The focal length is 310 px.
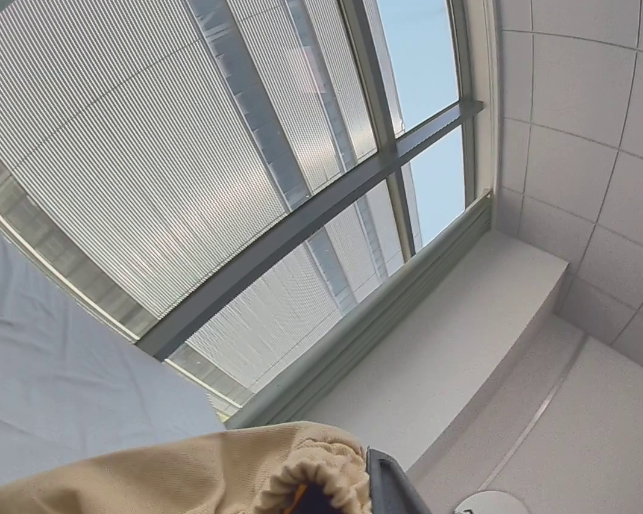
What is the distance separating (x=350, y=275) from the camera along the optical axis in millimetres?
2016

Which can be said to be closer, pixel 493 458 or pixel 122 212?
pixel 122 212

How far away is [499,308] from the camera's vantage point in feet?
6.985

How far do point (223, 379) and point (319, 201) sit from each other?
1108 millimetres

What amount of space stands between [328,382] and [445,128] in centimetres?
186.7

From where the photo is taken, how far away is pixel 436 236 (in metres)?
2.251

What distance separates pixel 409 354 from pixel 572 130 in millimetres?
1899

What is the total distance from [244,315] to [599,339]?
10.330 feet

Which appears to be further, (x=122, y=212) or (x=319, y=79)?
(x=319, y=79)

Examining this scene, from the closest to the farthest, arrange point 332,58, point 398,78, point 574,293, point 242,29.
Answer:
1. point 242,29
2. point 332,58
3. point 398,78
4. point 574,293

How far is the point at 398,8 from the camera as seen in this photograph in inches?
57.54

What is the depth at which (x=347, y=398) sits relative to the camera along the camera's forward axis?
6.550 ft

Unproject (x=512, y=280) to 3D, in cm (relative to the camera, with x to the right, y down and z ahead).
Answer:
(155.3, 16.3, 226.8)

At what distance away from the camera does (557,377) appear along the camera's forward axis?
7.173 feet

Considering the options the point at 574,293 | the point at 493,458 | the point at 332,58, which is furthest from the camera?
the point at 574,293

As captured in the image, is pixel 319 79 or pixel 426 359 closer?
pixel 319 79

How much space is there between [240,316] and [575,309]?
9.436ft

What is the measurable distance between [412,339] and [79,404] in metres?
2.031

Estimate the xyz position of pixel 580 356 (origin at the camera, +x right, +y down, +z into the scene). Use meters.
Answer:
(2.396, 0.881, 2.228)

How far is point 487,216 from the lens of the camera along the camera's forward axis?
258.5 centimetres

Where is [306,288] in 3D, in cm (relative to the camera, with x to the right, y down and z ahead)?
(-8.8, 18.0, 179.8)

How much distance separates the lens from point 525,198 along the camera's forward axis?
2.222 meters

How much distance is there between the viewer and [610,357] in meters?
2.106
